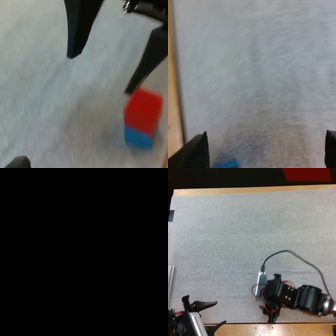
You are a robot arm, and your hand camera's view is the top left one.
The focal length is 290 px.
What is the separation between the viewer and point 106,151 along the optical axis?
41.4 cm

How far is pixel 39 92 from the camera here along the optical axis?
49.1 cm

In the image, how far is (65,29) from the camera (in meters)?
0.580

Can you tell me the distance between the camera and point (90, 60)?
524 millimetres

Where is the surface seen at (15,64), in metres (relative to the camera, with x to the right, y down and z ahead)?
(-0.124, -0.035, 0.535)

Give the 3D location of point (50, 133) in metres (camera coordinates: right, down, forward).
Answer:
(-0.050, 0.074, 0.440)

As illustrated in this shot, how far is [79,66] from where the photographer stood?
20.39 inches

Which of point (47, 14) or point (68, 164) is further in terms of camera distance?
point (47, 14)

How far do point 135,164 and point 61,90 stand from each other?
17.2cm

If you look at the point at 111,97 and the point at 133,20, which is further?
the point at 133,20

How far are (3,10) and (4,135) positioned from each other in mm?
306

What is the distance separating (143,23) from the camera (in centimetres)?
57.0

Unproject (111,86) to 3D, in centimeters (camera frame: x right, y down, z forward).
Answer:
(4.5, 0.5, 48.3)

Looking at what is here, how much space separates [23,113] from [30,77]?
74 millimetres

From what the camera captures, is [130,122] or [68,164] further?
[68,164]

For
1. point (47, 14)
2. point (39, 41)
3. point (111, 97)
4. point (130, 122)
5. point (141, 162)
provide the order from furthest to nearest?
1. point (47, 14)
2. point (39, 41)
3. point (111, 97)
4. point (141, 162)
5. point (130, 122)

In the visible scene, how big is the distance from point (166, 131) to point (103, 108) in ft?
0.324

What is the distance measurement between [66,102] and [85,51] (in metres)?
0.116

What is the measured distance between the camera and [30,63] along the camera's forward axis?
0.534 m

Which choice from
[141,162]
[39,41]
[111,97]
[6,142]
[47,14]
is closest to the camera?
[141,162]

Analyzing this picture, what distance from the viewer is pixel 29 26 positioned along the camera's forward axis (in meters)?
0.596

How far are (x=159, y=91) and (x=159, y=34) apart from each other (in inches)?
10.02

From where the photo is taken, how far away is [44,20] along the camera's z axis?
0.604m
